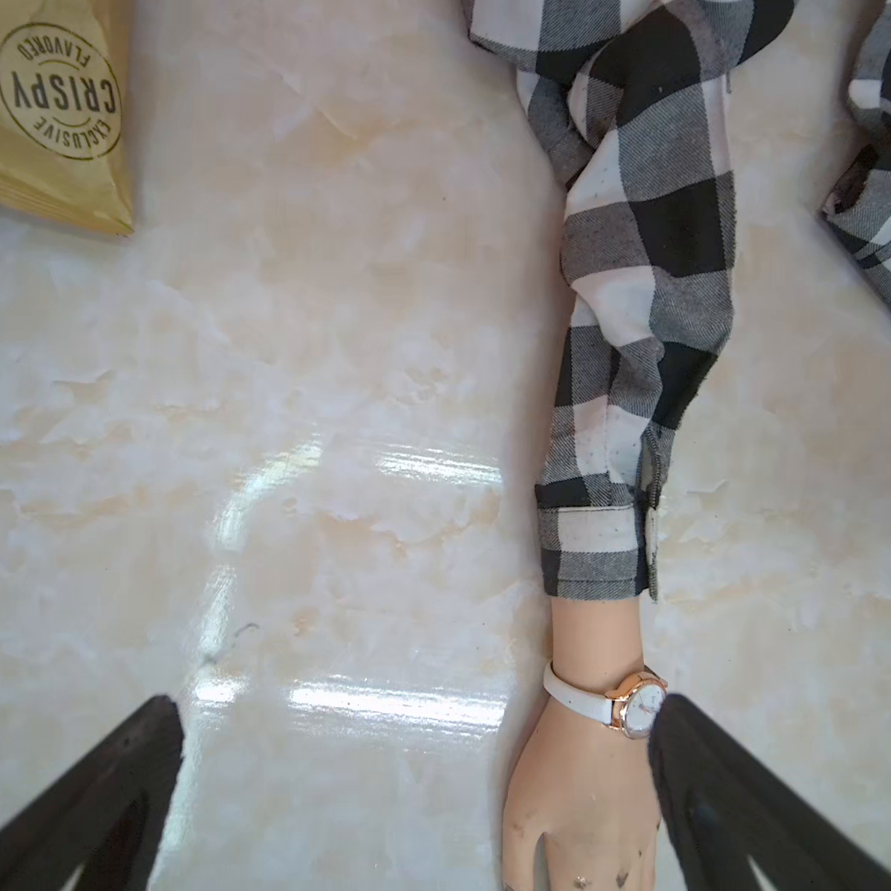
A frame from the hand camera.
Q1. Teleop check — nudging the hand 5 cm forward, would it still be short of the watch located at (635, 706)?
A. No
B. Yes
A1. B

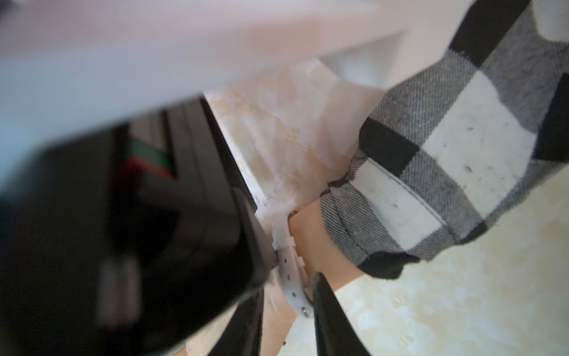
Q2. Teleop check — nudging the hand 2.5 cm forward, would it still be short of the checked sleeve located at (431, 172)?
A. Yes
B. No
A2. B

